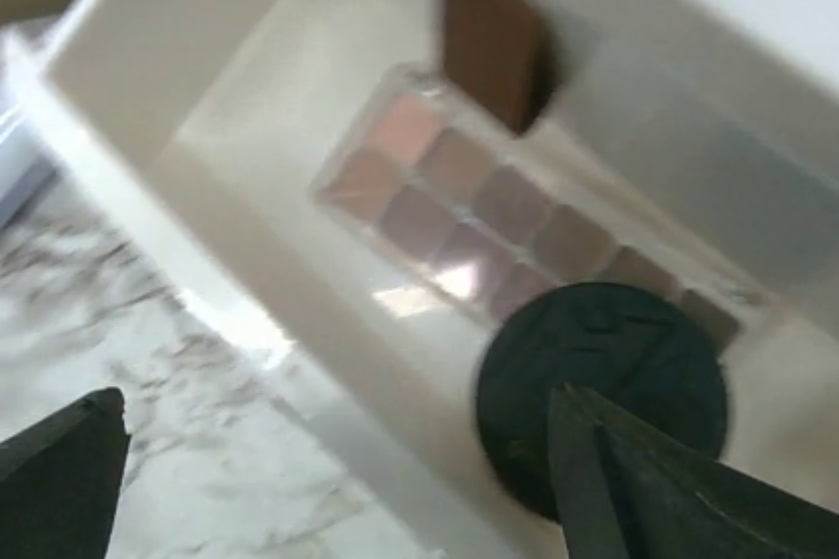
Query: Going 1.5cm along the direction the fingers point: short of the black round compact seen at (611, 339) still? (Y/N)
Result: Y
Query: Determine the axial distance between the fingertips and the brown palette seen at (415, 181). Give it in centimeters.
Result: 10.7cm
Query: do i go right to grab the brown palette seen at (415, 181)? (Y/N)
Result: Y
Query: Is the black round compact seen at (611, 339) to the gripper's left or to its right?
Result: right
